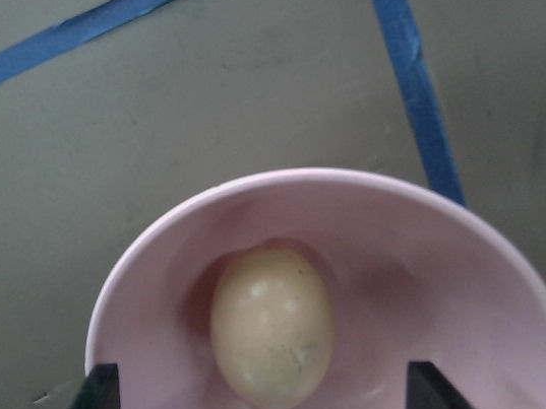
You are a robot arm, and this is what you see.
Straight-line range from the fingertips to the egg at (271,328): 1.9 centimetres.
